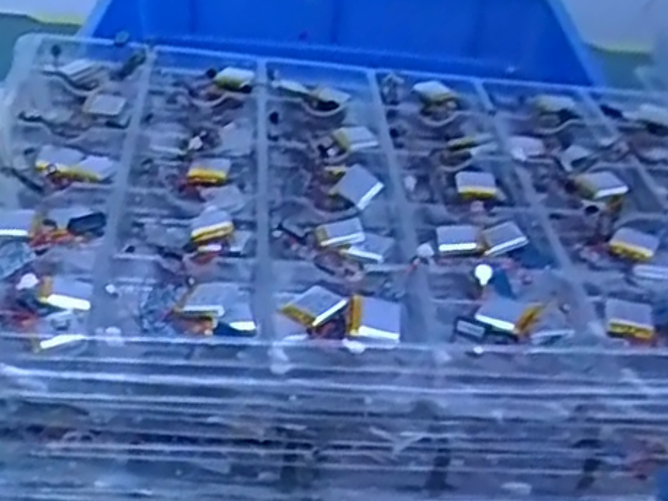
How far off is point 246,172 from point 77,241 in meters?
0.11

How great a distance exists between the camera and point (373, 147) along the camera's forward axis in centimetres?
55.5

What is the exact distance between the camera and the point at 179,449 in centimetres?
42.5

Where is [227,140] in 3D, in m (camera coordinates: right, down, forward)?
(-0.063, -0.064, 0.564)

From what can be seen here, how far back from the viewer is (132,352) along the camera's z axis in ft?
1.27

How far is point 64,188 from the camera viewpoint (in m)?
0.48

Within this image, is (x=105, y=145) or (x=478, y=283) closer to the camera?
(x=478, y=283)

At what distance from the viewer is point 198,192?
50.4cm

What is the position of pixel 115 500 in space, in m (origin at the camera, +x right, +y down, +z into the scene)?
(-0.102, 0.117, 0.436)

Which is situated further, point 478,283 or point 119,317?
point 478,283

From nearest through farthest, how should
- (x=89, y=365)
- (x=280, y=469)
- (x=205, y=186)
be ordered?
(x=89, y=365) → (x=280, y=469) → (x=205, y=186)

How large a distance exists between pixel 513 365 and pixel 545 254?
87mm

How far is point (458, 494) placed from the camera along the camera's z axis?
0.44 m

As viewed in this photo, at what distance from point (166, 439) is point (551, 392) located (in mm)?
170

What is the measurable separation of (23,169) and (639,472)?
0.33 meters

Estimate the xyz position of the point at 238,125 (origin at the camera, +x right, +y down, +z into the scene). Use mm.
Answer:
(-56, -73, 570)

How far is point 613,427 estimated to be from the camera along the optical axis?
1.391ft

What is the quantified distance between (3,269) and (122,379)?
7.8 centimetres

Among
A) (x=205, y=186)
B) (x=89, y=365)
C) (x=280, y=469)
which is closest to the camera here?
(x=89, y=365)

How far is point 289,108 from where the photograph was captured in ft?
1.95

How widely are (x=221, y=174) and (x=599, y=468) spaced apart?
9.51 inches

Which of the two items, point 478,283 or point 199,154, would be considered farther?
point 199,154

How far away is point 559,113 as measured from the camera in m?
0.63
